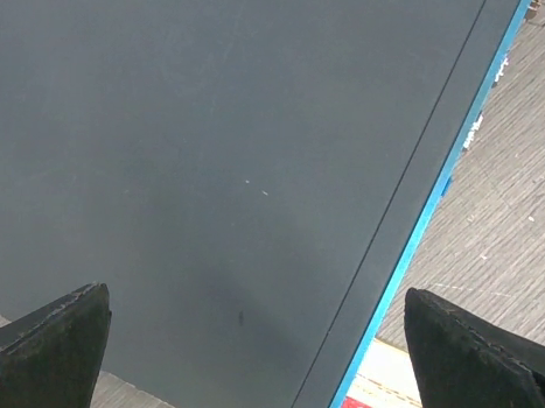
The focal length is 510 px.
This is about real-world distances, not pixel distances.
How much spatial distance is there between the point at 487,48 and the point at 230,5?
129mm

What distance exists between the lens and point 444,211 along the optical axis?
284mm

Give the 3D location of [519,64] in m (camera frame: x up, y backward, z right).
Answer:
(0.080, -0.297, 0.142)

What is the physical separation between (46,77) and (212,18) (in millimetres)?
90

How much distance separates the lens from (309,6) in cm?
25.8

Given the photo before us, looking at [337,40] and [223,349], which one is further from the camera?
[337,40]

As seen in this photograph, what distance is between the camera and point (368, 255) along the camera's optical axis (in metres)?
0.24

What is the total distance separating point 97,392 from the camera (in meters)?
0.27

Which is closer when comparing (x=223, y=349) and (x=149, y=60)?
(x=223, y=349)

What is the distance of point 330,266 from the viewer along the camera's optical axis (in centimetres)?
23.8

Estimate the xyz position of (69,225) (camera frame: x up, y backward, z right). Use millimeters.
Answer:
(-11, -244, -99)

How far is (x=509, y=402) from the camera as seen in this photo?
0.284 feet

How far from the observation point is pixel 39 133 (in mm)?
252

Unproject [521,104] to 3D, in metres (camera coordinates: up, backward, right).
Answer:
(0.057, -0.293, 0.142)

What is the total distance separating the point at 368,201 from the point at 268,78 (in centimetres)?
7.8

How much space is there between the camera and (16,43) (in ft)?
0.85

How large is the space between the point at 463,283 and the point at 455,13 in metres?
0.14

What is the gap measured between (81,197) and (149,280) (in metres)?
0.05

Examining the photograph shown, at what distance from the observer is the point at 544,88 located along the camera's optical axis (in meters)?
0.29

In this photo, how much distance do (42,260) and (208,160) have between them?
95 mm
